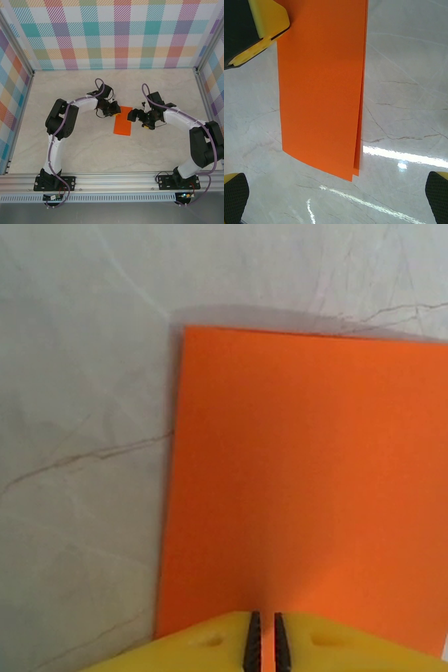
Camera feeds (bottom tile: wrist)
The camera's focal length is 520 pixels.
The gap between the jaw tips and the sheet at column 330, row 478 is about 3 cm.
